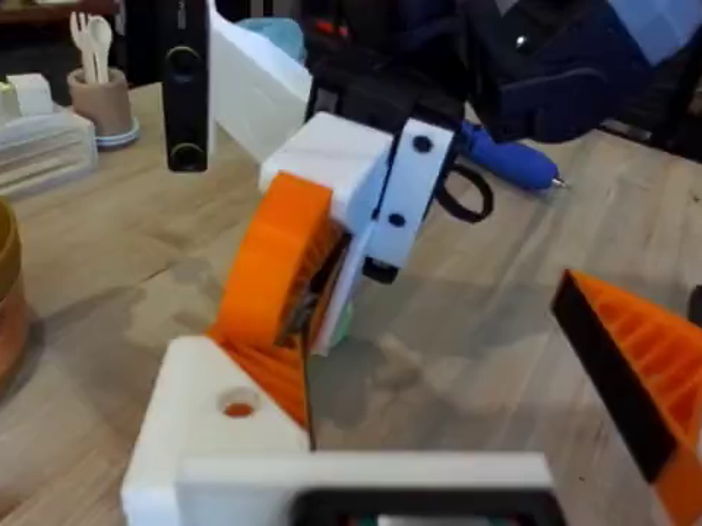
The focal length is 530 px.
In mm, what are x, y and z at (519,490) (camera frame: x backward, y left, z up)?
(-82, -25, -34)

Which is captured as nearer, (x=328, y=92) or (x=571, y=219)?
(x=328, y=92)

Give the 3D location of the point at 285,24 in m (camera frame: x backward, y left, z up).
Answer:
(-0.752, 0.093, 0.338)

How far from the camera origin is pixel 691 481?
0.107 m

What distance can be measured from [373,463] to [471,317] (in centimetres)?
37.8

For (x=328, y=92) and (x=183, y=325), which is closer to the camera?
(x=328, y=92)

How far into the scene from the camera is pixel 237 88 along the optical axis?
27.6 cm

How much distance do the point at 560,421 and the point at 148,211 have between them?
38.3cm

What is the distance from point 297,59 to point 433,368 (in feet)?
1.811

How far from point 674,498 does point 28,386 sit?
0.333m

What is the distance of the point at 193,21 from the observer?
28.1 cm

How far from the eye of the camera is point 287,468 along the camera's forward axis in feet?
0.287

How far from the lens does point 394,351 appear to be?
402 mm

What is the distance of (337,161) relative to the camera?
0.179 metres

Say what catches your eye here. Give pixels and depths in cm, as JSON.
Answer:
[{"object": "holder", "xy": [103, 105], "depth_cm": 53.7}, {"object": "screwdriver", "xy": [508, 158], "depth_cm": 65.5}]

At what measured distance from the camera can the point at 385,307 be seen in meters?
0.440

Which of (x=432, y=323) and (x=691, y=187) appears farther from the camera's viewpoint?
(x=691, y=187)

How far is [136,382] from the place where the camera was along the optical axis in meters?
0.332
